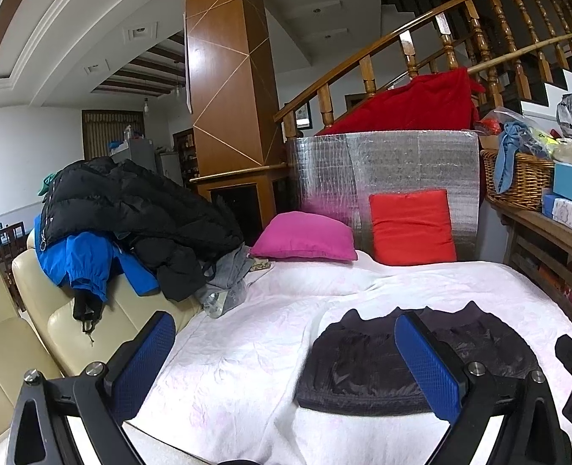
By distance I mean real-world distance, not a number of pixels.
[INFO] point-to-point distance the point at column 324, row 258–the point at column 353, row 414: 63.6 centimetres.
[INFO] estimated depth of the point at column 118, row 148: 354.6 centimetres.
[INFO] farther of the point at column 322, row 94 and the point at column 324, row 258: The point at column 322, row 94.
